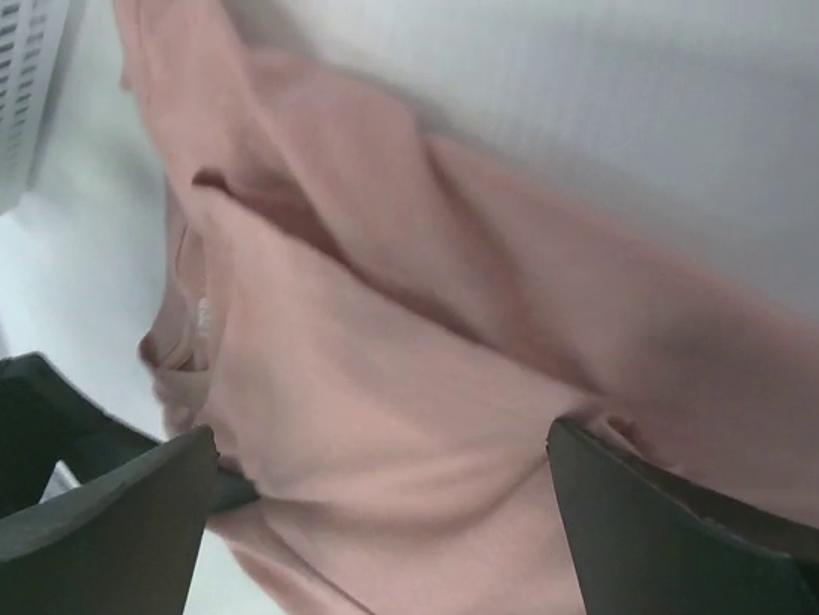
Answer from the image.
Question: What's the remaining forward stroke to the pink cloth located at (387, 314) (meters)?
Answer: 0.049 meters in the pointing direction.

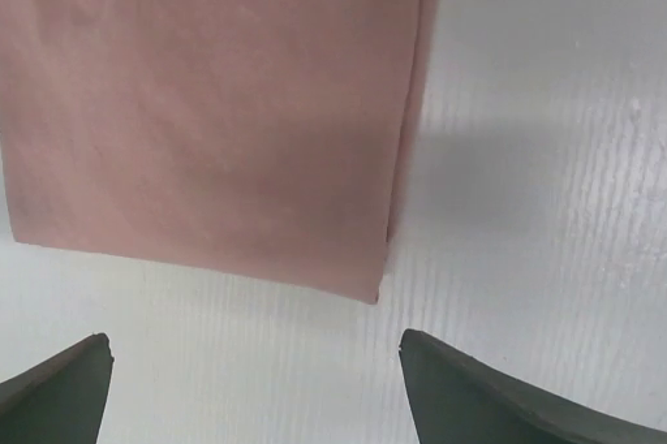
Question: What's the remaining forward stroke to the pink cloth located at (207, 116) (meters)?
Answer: 0.137 meters in the pointing direction.

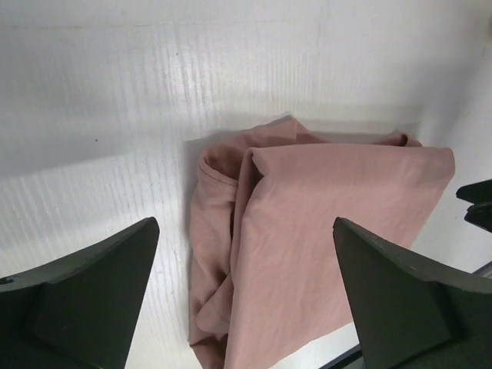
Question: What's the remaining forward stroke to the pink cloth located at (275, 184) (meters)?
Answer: 0.037 meters in the pointing direction.

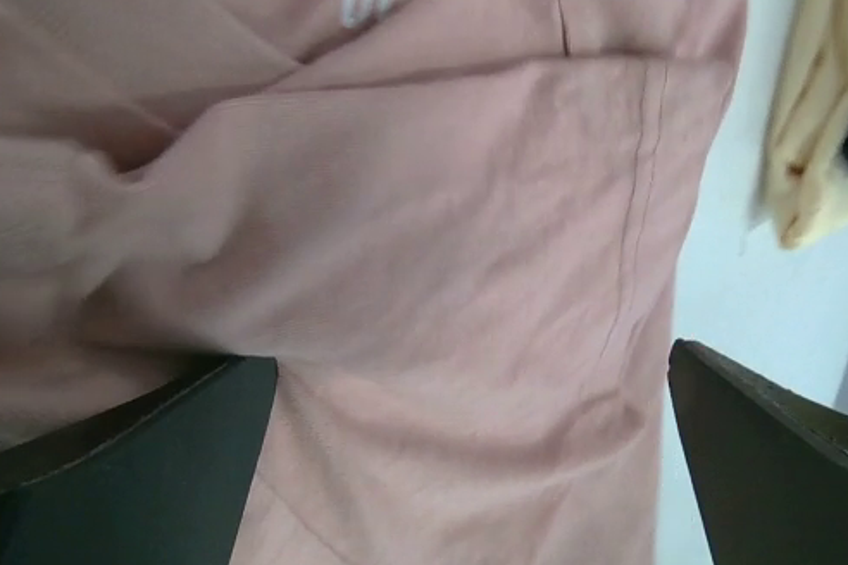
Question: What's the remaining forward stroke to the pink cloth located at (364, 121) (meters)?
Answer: 0.030 meters in the pointing direction.

